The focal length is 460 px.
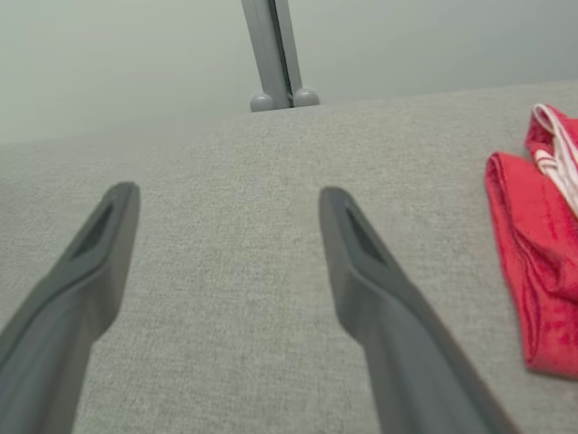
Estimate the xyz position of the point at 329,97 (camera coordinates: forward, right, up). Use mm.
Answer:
(718, 62, 189)

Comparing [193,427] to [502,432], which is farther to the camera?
[193,427]

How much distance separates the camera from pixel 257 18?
652 millimetres

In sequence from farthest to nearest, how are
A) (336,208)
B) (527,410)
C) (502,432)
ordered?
1. (527,410)
2. (336,208)
3. (502,432)

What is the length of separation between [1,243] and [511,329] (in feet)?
1.030

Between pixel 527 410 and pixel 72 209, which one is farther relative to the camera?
pixel 72 209

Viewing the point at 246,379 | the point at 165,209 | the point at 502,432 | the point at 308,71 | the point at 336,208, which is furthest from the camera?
the point at 308,71

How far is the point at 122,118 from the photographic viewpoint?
800 mm

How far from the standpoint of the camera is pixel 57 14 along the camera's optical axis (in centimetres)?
68.5

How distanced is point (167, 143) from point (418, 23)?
1.360 feet

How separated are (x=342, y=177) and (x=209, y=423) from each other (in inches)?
6.68

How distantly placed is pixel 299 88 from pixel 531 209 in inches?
21.13

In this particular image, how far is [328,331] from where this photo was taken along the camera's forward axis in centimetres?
21.1

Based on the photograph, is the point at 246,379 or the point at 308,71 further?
the point at 308,71

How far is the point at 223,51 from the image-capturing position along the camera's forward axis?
2.257 feet

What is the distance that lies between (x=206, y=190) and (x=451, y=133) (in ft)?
0.569

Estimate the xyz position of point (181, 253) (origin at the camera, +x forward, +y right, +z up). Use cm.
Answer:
(26.7, -6.4, -2.1)

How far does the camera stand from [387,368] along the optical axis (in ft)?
0.243

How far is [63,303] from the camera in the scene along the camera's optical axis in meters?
0.071

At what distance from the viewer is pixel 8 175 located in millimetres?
408

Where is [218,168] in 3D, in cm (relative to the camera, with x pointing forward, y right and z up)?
(33.8, -5.4, 3.7)

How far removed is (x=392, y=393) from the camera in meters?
0.072

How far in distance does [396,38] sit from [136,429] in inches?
23.74
